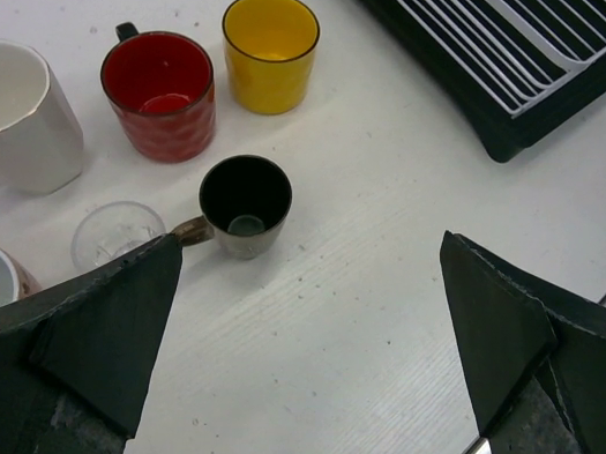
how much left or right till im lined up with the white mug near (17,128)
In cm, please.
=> 20.3 cm left
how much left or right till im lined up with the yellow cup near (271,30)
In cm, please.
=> 5.0 cm left
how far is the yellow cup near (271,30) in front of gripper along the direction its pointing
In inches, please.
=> about 13.5 in
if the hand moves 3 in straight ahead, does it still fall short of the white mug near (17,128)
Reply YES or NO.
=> YES
